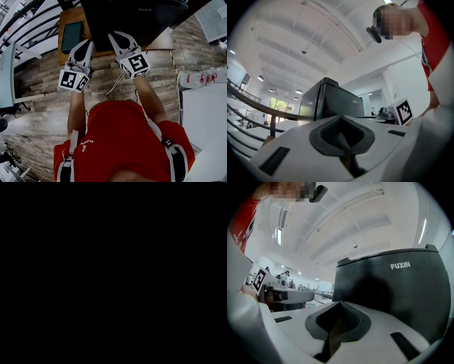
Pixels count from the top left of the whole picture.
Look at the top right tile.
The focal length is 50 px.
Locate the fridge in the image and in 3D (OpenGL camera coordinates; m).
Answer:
[330,103], at (-0.034, -0.047, -0.183)

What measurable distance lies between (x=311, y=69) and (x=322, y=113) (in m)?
4.050

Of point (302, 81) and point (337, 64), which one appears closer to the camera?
point (337, 64)

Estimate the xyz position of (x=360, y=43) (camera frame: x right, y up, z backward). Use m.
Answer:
(0.803, 1.825, -1.642)

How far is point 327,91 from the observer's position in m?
0.186

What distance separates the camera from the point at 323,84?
196mm

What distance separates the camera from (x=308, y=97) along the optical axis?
266mm

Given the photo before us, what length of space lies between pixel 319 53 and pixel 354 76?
225.6cm

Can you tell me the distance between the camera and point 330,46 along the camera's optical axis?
2.072 meters

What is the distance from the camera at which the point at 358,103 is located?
37.3 cm

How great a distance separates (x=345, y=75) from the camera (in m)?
2.171

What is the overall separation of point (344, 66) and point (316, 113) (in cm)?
260.8

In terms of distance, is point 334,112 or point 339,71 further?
point 339,71

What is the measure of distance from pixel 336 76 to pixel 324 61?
132.6 cm

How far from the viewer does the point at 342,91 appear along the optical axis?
0.250m

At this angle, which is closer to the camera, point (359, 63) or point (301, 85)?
point (359, 63)

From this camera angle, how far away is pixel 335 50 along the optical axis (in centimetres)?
224.0

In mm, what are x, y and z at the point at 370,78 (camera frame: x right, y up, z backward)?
(2152, 810, -3415)
